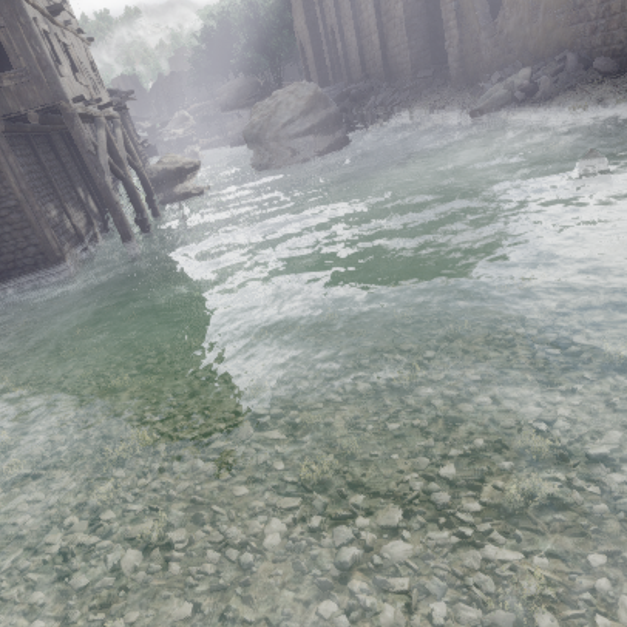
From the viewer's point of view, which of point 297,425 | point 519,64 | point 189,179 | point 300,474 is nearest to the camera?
point 300,474

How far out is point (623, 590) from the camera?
3.19m

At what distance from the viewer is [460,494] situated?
4.28m

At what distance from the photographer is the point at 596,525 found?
3.67 meters

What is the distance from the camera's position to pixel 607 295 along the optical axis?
7011 mm

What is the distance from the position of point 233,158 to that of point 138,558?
118 feet

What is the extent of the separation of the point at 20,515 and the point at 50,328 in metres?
6.97

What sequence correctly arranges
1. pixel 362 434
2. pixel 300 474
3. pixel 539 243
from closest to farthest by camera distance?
pixel 300 474, pixel 362 434, pixel 539 243

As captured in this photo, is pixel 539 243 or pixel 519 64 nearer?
pixel 539 243

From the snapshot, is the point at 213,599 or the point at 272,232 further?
the point at 272,232

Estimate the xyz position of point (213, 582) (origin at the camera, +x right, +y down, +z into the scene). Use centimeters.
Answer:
(-84, 228, 386)

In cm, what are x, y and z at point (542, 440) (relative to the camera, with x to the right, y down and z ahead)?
(213, 121, 457)

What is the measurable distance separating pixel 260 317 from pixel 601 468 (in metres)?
6.30

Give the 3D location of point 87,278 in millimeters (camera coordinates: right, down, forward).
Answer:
(-7047, -995, 15341)

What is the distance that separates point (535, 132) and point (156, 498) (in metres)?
16.2

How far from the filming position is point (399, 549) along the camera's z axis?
3.83 meters

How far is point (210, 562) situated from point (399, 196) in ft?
43.1

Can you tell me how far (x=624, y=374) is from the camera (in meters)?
5.31

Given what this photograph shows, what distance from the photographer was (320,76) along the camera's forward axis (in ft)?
178

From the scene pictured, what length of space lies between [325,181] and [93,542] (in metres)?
18.1

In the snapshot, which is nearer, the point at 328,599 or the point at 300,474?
the point at 328,599

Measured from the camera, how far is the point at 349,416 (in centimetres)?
578

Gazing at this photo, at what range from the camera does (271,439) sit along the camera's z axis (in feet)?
18.6
